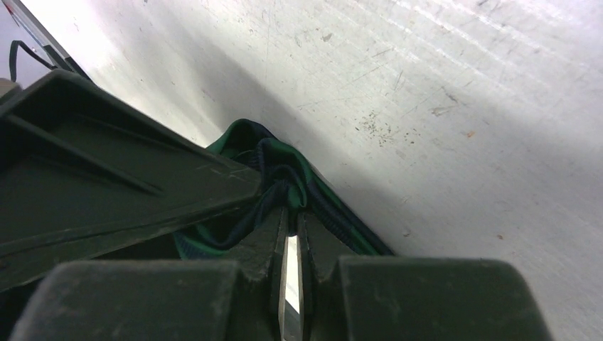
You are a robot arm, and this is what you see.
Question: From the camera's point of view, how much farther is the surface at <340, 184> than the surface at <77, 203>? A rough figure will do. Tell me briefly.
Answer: Something like 26 mm.

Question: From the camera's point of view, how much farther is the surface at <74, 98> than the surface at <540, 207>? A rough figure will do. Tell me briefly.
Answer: Something like 38 mm.

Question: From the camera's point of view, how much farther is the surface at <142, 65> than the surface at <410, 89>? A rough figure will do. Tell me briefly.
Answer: Something like 139 mm.

